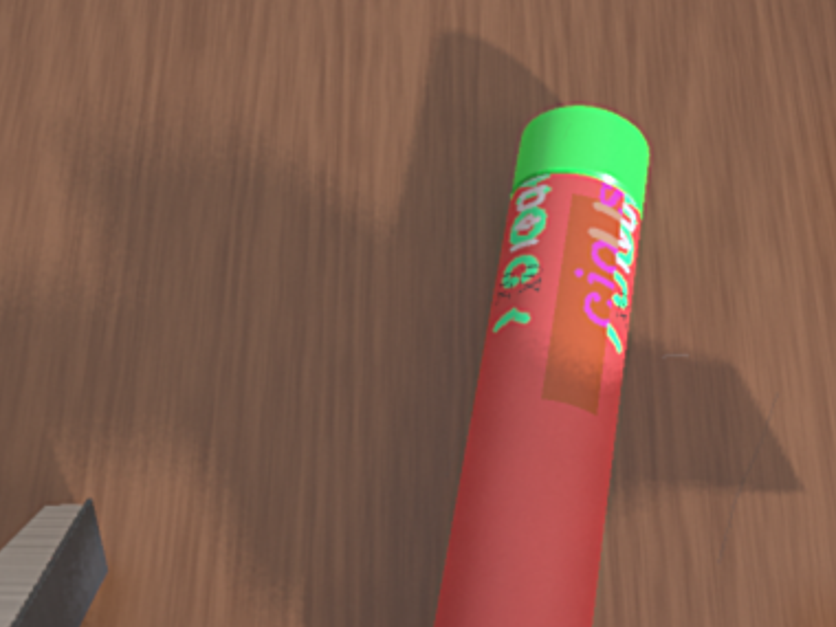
* **sideways alignment to the marker:** Right by 0.1 in
* **the marker depth estimate:** 4.8 in
* **TCP move to pixel (647, 190) (L/R, U/D, F/B):** Right by 0.9 in, up by 0.9 in, forward by 2.2 in
* **pixel (254, 491) axial distance ahead of gripper:** 0.5 in
